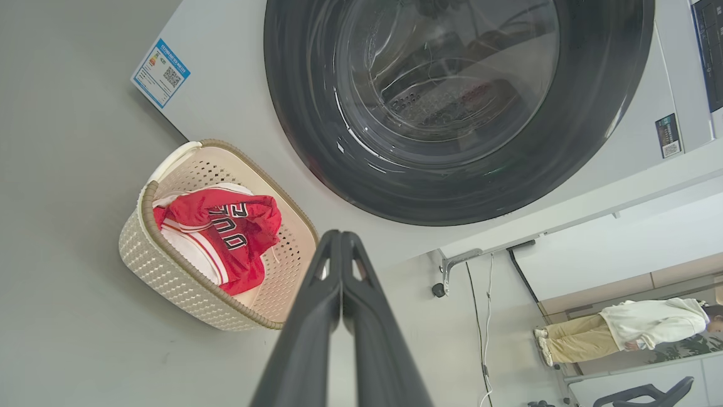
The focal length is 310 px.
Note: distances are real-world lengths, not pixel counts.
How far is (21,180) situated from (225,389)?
40.7 centimetres

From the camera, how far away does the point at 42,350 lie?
31.8cm

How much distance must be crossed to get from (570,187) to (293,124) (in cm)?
39.3

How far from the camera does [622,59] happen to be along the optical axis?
12.32 inches

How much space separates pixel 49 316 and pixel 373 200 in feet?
1.399

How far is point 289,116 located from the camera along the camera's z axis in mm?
440

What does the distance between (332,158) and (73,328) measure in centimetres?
39.2

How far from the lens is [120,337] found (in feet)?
1.270

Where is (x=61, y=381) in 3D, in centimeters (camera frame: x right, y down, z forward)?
(-33.5, 20.1, 32.1)

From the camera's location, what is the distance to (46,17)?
450 millimetres

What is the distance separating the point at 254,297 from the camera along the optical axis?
48.6cm

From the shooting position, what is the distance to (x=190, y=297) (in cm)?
36.3

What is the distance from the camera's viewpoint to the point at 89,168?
1.417 feet

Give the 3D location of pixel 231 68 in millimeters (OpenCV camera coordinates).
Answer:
(-194, -202, 442)
